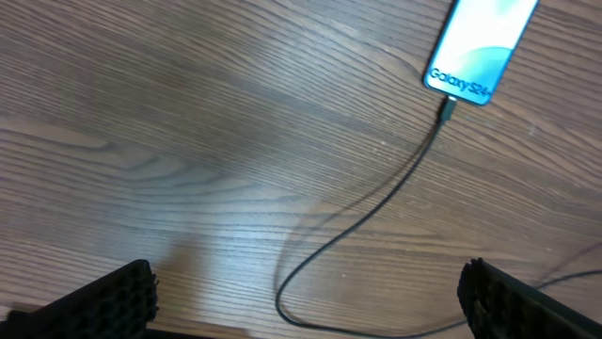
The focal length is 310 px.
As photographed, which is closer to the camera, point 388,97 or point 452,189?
point 388,97

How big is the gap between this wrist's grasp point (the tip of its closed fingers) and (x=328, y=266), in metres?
0.269

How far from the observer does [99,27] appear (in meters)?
0.239

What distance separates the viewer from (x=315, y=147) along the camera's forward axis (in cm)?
29.9

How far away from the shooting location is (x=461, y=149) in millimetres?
324

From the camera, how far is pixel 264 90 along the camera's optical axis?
10.78 inches

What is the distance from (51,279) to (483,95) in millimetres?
467

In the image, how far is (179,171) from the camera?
0.287m

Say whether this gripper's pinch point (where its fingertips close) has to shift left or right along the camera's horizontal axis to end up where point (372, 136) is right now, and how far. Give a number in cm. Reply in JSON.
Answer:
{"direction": "right", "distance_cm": 7.2}

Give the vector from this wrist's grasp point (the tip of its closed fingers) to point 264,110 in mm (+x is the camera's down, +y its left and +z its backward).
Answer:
(-88, 33, -184)

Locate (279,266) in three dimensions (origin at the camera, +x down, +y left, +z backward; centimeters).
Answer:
(10.8, 2.4, -34.1)

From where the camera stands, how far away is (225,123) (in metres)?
0.279

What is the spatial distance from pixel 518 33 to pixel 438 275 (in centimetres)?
27.8

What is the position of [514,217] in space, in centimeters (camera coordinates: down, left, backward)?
(5.7, -25.8, -36.7)

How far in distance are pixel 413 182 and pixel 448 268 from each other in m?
0.136

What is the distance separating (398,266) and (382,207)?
0.284ft

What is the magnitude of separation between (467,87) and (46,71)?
367 millimetres

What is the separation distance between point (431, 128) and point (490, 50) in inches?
3.40

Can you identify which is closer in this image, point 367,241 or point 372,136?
point 372,136

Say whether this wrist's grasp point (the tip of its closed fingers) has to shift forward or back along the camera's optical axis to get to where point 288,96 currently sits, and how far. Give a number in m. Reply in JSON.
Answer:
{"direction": "forward", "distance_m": 0.183}

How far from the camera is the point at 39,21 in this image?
0.232 m

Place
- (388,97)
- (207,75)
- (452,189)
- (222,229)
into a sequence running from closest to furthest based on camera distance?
(207,75) → (388,97) → (222,229) → (452,189)

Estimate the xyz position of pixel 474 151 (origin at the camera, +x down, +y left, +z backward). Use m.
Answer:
(-0.020, -0.186, -0.327)

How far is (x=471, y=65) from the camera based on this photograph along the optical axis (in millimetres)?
284

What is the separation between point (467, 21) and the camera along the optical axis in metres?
0.269

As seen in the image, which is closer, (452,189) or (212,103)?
(212,103)

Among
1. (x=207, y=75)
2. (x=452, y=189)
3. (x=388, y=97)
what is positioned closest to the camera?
(x=207, y=75)
